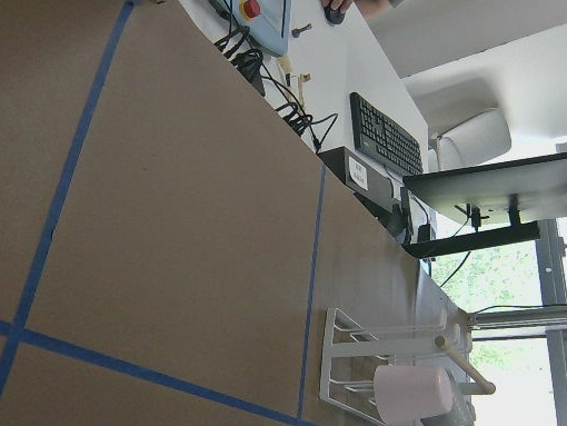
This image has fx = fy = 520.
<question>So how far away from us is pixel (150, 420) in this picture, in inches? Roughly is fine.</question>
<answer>18 inches</answer>
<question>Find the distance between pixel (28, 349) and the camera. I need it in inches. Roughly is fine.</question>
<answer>15 inches</answer>
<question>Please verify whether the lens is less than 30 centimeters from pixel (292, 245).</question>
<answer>no</answer>
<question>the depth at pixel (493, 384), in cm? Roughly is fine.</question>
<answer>78 centimeters</answer>
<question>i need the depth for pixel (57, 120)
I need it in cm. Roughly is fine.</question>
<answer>43 centimeters</answer>
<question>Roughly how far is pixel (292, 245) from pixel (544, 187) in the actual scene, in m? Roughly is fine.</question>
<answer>0.61 meters</answer>
